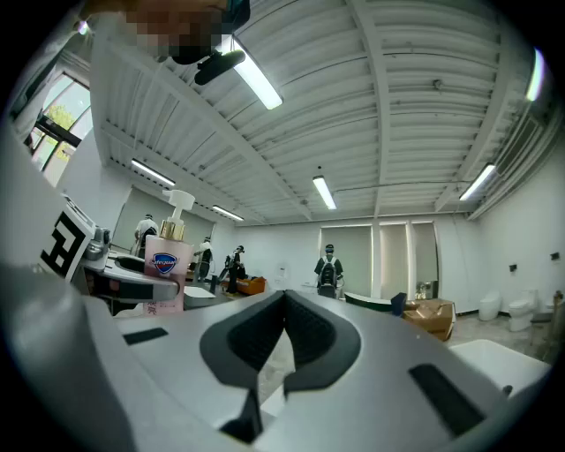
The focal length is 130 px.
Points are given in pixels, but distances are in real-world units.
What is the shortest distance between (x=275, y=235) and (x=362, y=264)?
10.180ft

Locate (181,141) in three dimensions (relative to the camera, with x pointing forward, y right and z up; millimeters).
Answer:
(1874, -1922, 1563)

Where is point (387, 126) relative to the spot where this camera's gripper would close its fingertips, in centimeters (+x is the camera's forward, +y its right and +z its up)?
(104.2, 122.0, 123.8)

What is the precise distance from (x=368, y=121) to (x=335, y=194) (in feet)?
6.132

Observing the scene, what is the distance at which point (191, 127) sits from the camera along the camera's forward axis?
161.8 cm

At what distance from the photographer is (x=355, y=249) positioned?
3.654m

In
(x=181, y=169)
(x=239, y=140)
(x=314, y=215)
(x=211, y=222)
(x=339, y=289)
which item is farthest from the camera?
(x=211, y=222)

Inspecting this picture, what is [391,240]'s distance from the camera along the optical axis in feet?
10.581

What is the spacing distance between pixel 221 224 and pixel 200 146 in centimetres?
354.0

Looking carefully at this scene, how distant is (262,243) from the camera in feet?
17.187

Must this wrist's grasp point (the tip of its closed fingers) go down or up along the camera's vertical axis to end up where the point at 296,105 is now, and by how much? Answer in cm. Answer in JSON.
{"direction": "up", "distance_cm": 152.9}

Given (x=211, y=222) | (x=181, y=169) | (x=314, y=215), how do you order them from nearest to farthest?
(x=181, y=169) < (x=314, y=215) < (x=211, y=222)

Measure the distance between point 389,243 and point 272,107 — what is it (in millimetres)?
4119

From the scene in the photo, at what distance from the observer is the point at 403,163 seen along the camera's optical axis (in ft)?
5.750

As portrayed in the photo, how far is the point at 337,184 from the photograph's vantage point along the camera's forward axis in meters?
2.719

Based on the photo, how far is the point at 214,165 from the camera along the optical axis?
2520 mm

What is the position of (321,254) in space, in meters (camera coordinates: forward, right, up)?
(4.078, 1.145, -0.902)

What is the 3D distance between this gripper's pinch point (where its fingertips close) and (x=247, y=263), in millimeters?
5591

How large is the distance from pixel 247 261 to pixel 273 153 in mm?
4384

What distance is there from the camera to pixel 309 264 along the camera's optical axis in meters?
4.114

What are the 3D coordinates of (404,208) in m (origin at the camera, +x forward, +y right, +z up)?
(2.912, 3.232, 0.465)

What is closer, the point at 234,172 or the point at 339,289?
the point at 234,172

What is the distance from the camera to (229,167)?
2.564 meters

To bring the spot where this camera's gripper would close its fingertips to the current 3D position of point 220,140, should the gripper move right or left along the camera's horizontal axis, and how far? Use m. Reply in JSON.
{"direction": "left", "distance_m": 1.086}

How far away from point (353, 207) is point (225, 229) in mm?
4728

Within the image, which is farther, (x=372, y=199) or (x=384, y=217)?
(x=384, y=217)

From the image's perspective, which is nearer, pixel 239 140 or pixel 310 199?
pixel 239 140
